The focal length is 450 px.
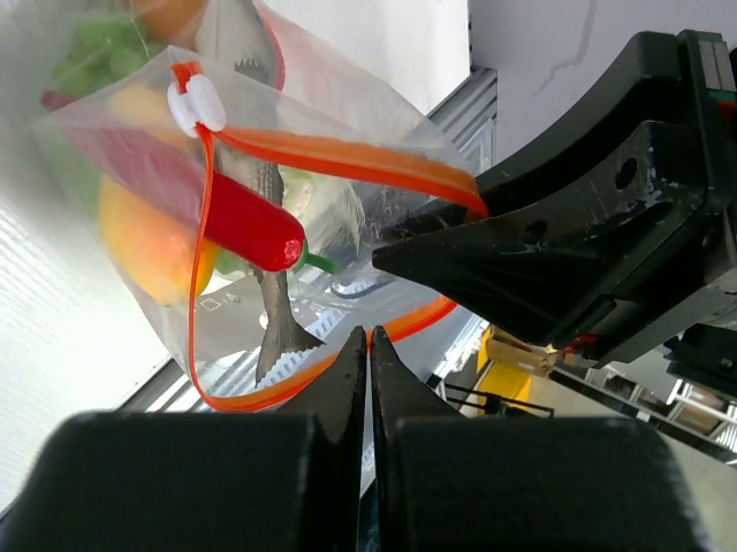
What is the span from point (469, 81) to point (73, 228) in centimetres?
56.6

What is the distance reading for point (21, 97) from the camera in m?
0.249

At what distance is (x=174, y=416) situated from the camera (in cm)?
3.5

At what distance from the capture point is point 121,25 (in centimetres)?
25.6

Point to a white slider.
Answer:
[196, 104]

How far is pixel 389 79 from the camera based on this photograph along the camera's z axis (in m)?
0.502

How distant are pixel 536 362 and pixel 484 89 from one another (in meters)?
4.112

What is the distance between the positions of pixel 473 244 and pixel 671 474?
13.1 centimetres

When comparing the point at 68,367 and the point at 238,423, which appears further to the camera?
the point at 68,367

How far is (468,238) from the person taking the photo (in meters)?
0.163

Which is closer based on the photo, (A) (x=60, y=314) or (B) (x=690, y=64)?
(B) (x=690, y=64)

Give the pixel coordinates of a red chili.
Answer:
[248, 224]

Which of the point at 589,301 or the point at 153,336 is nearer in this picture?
the point at 589,301

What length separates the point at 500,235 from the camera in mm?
156

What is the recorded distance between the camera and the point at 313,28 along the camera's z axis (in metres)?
0.393

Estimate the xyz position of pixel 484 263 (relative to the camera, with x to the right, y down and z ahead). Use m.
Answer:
(0.042, -0.003, 0.162)

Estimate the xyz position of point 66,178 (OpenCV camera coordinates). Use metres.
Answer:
(-0.176, -0.055, 0.262)

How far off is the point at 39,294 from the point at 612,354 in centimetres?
33.1

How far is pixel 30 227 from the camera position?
0.275 m
